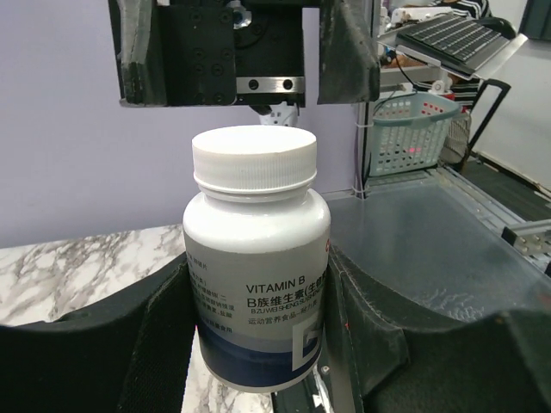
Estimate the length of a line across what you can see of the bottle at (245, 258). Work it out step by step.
Actual span: about 4.5 cm
Edges: (188, 258), (327, 258)
Span in pixels = 327 - 188 = 139 px
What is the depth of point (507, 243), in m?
0.666
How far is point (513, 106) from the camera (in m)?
2.441
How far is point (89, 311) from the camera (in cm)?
7.8
